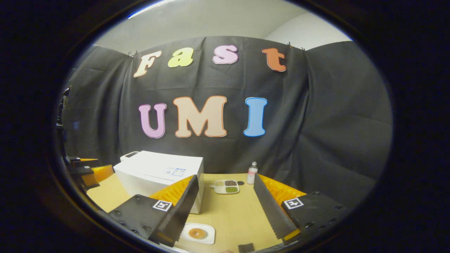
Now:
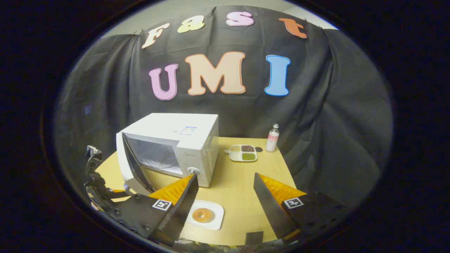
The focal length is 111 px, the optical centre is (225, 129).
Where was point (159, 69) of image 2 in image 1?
[149, 106]
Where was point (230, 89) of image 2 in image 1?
[212, 132]
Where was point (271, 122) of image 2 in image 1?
[250, 159]
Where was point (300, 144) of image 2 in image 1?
[280, 174]
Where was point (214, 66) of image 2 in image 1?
[199, 111]
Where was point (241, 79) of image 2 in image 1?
[223, 123]
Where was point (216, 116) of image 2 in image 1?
[201, 158]
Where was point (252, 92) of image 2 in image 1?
[232, 135]
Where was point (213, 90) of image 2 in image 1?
[198, 134]
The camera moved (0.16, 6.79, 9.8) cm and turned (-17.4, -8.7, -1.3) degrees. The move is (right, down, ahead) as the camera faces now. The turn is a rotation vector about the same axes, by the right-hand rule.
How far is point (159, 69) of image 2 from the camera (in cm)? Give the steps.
In image 1: (149, 106)
Lens distortion: too large to triangulate
Estimated depth ≈ 59.7 cm
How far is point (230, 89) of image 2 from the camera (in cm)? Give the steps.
In image 1: (212, 132)
Lens distortion: too large to triangulate
Estimated depth ≈ 62.6 cm
